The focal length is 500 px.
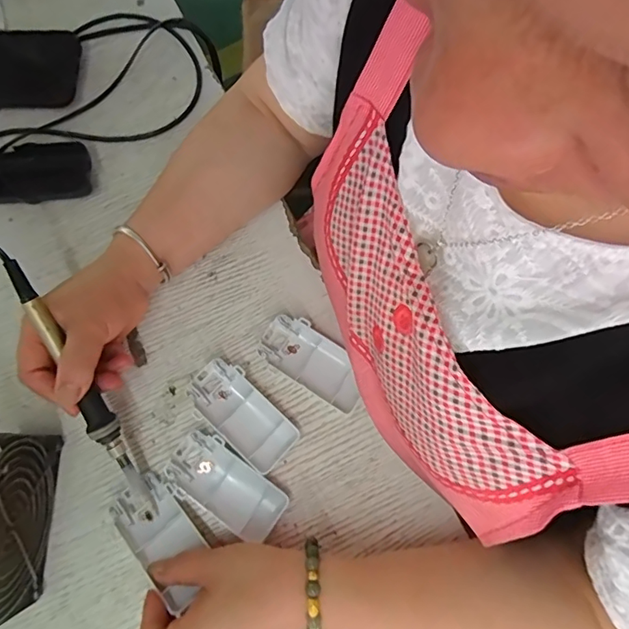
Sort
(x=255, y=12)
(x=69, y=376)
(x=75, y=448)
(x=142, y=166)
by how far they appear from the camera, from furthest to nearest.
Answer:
(x=255, y=12)
(x=142, y=166)
(x=75, y=448)
(x=69, y=376)

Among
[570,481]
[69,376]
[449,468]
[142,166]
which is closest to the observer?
[570,481]

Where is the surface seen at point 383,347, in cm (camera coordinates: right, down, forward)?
(4.2, 1.9, 30.5)

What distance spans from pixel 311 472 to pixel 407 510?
80mm

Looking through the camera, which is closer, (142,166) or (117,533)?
(117,533)

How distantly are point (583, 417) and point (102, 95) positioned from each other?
0.479m

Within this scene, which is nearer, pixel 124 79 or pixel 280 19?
pixel 280 19

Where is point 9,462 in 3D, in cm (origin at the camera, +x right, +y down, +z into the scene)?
(-20.0, 9.6, 32.1)

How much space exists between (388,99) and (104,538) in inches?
14.57

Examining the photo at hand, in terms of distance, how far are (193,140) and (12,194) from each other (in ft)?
0.551

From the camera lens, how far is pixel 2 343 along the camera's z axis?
0.409m

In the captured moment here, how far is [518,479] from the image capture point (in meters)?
0.254

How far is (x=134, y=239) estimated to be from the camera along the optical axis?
0.382 metres

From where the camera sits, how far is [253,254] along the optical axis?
0.443 metres

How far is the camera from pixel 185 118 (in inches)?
18.55

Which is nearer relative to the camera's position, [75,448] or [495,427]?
[495,427]

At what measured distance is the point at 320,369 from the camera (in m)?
0.414

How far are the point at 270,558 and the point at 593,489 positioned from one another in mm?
208

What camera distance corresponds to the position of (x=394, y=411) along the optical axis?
31.5 cm

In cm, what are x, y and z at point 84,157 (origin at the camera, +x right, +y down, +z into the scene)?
(-20.7, -14.1, 43.1)

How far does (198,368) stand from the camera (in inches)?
16.43

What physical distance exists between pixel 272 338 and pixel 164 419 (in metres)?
0.110

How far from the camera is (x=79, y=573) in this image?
1.234 feet
